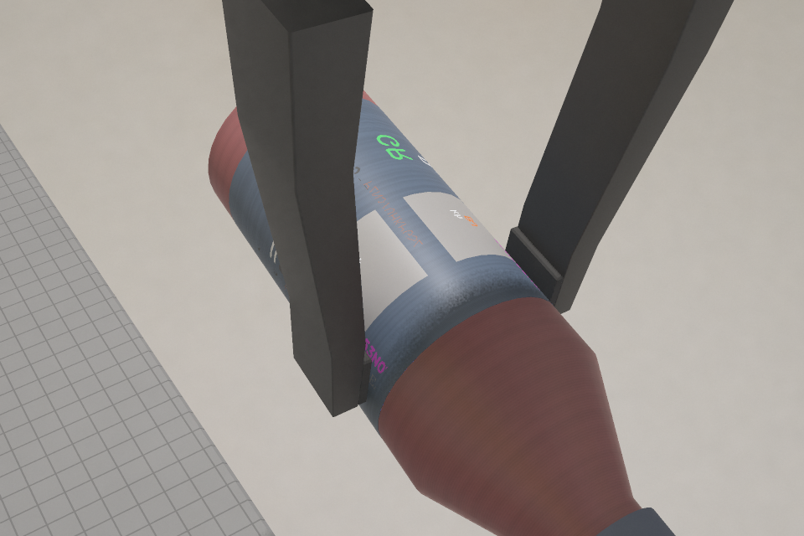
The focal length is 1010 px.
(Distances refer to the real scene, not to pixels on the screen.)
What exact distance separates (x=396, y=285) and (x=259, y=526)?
0.22m

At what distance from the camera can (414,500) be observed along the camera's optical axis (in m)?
1.59

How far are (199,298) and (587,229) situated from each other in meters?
1.76

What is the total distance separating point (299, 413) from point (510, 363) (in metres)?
1.53

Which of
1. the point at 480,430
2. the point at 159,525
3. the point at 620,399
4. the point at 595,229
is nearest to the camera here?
the point at 480,430

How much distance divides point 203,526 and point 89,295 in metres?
0.17

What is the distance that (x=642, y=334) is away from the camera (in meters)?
1.87

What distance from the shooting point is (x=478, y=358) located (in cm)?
24.0

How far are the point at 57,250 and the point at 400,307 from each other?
38.9cm

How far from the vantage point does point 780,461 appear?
1.64 m

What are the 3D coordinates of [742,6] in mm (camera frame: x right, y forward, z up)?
(970, 2865, 746)

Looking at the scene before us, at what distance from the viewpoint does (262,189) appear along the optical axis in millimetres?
212

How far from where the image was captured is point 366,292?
25.9 cm

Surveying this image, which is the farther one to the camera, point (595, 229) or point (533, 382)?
point (595, 229)

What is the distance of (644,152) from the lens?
0.25 m

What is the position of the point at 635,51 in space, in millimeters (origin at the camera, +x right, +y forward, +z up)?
(54, 232, 50)

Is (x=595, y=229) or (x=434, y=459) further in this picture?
(x=595, y=229)

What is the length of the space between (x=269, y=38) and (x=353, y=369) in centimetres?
10.2

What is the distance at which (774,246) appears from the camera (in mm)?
2057

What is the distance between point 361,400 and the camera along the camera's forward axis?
0.848 ft

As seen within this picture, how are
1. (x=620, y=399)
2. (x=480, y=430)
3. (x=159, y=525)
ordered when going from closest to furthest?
(x=480, y=430), (x=159, y=525), (x=620, y=399)

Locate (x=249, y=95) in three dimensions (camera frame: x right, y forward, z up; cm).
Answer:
(-2.8, 18.6, 3.2)
